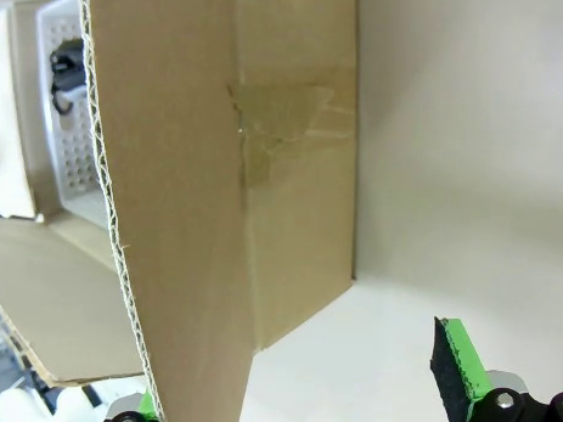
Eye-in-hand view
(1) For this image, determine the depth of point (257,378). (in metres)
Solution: 0.436 m
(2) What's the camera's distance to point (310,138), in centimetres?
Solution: 22.6 cm
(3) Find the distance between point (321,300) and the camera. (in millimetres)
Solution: 272 mm
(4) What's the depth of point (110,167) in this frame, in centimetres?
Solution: 10.0 cm
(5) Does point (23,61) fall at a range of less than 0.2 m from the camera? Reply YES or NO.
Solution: NO
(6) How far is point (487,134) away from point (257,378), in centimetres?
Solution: 33.4 cm
